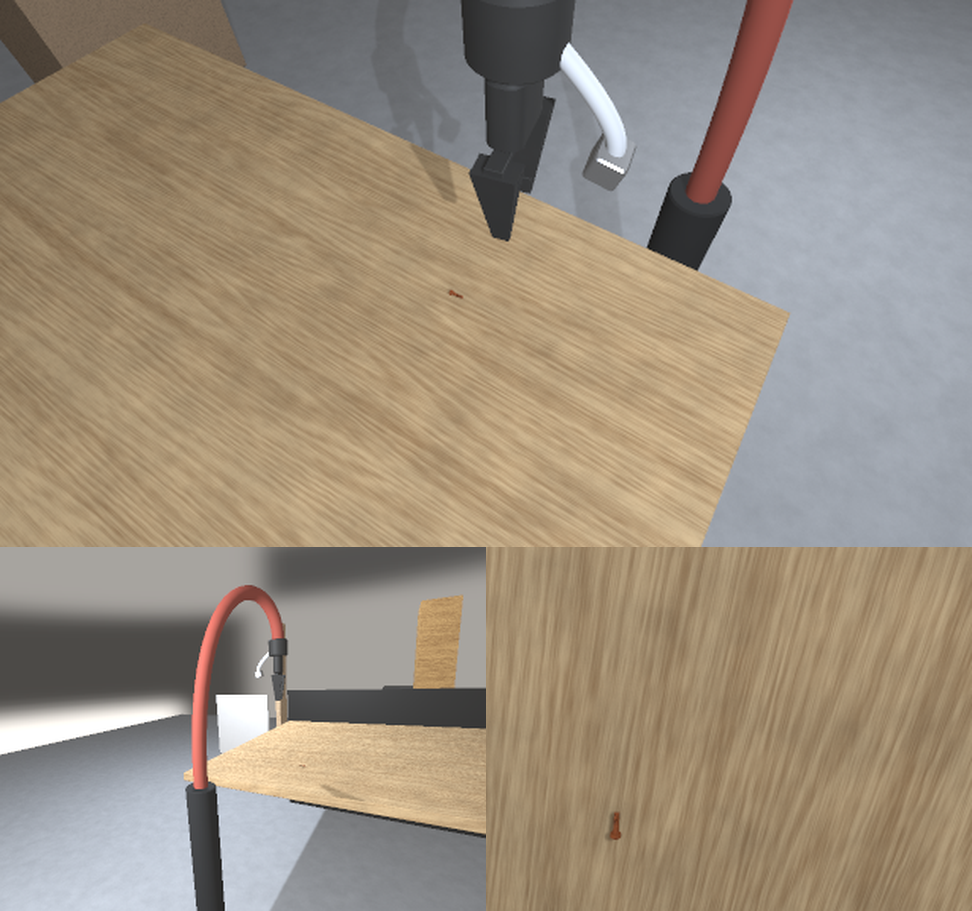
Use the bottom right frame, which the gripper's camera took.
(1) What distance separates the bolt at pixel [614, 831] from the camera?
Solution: 33.8 cm.
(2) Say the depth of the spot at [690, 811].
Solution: 34.5 cm.
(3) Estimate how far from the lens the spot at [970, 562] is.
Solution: 31.6 cm.
